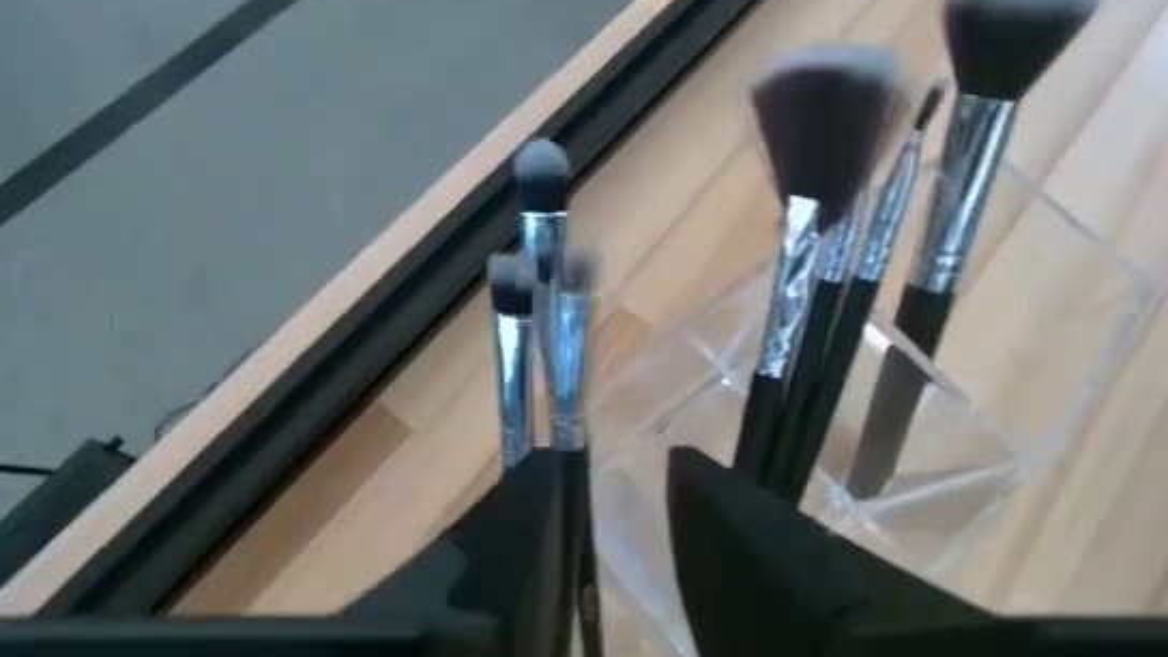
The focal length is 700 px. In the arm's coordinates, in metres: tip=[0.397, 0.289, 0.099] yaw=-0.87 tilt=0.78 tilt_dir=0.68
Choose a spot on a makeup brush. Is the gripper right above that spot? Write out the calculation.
Makeup brush: pixel (1018, 11)
Going straight down, the gripper lands at: (583, 577)
Offset right in the picture ≈ 0.083 m
Offset up in the picture ≈ 0.094 m
Picture right, in the arm's axes = (cos(yaw), sin(yaw)) = (cos(-0.87), sin(-0.87)) = (0.645, -0.764)
Picture up, in the arm's axes = (-sin(yaw), cos(yaw)) = (0.764, 0.645)
Move = offset right · picture right + offset up · picture up = 0.083 · (0.645, -0.764) + 0.094 · (0.764, 0.645) = (0.125, -0.003) m
New position = tip + move = (0.397, 0.289) + (0.125, -0.003) = (0.522, 0.286) m
Length of the move = √(0.125² + (-0.003)²) = 0.125 m
Lined up (within 0.02 m)? 0.125 ≥ 0.02, so no
